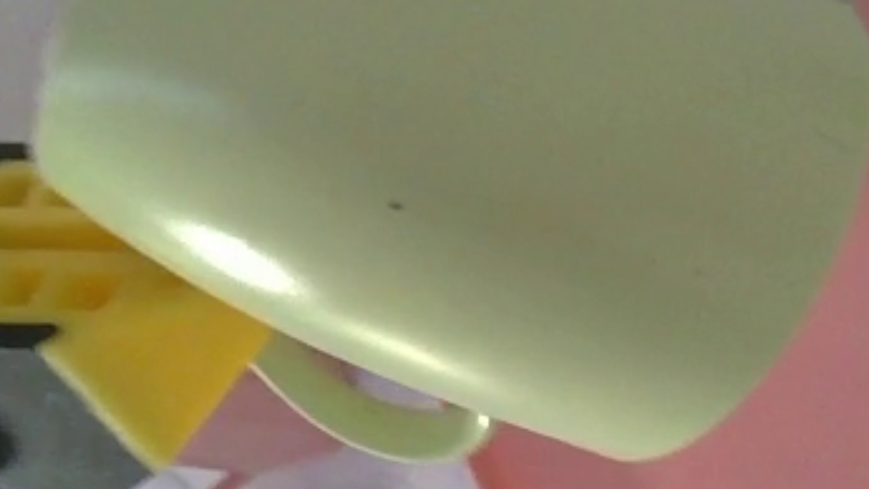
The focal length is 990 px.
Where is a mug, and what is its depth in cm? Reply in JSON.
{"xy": [477, 127], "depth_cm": 12.1}
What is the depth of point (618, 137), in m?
0.121
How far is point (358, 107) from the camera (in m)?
0.120
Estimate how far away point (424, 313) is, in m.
0.131
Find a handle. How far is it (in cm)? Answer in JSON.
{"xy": [399, 432], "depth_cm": 20.7}
